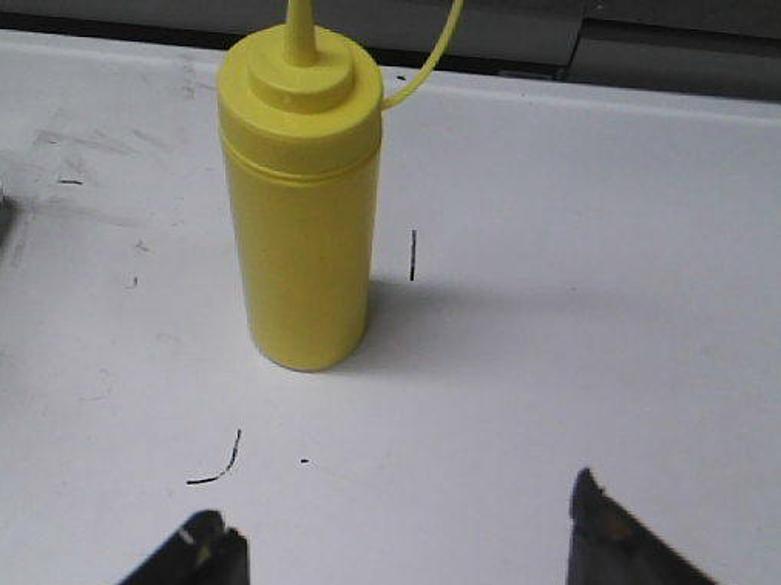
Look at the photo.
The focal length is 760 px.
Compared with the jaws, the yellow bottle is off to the left.
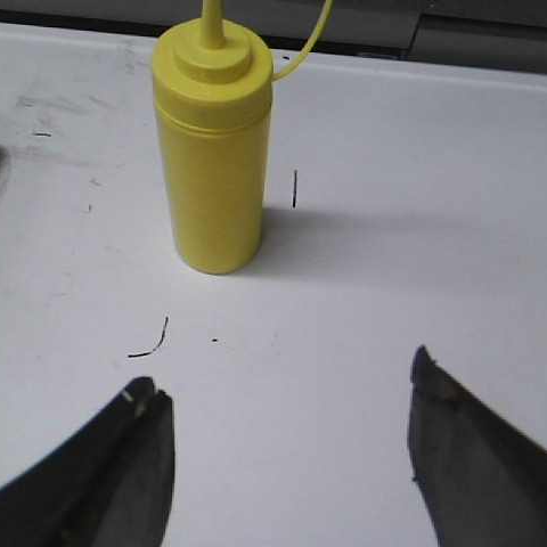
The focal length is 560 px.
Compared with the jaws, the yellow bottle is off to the left.
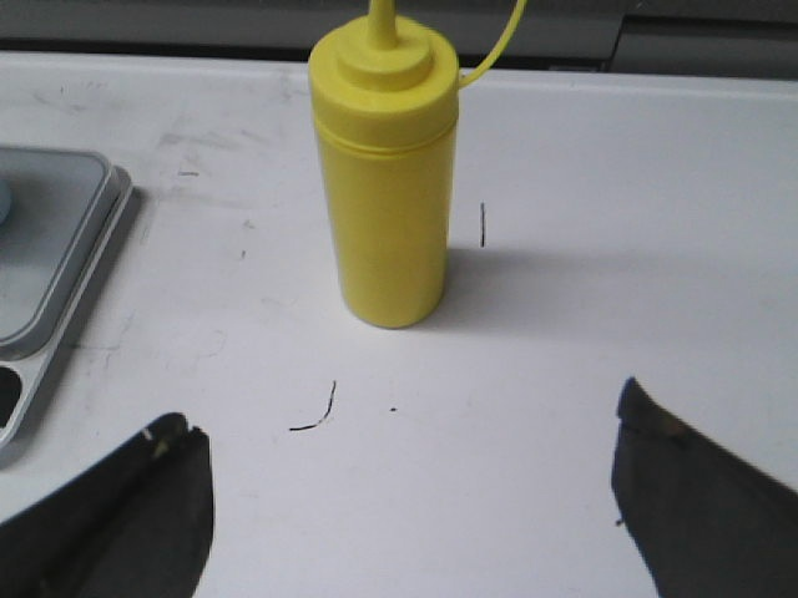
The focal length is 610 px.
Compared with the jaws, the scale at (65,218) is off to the left.
